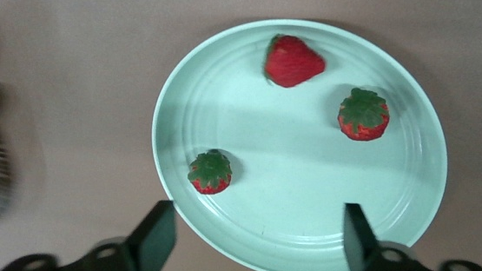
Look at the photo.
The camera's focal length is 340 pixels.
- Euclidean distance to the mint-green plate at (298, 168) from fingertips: 9.0 cm
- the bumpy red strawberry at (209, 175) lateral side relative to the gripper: left
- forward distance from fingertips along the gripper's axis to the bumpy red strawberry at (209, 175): 8.0 cm
